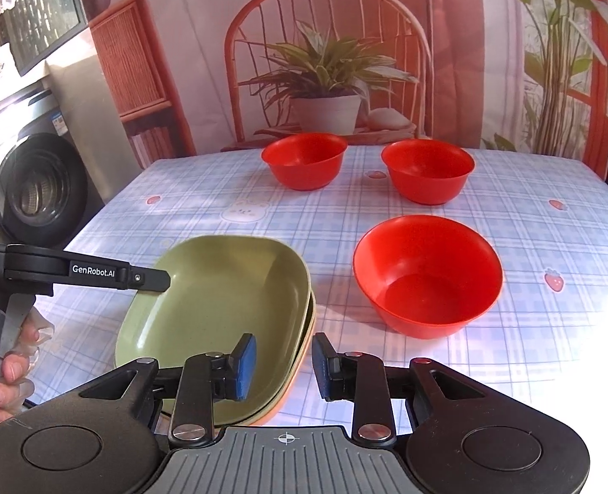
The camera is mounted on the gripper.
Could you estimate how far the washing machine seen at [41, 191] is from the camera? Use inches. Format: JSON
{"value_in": 41.0}
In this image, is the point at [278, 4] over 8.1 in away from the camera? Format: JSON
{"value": true}
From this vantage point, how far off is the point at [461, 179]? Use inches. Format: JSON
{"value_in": 12.2}
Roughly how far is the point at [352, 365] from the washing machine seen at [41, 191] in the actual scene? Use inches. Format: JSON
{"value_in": 61.4}
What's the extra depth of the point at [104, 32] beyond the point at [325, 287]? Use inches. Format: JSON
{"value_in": 8.5}
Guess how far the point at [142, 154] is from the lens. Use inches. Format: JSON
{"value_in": 29.0}
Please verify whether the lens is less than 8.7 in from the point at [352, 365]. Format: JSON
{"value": true}
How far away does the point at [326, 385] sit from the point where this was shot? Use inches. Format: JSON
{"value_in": 3.7}
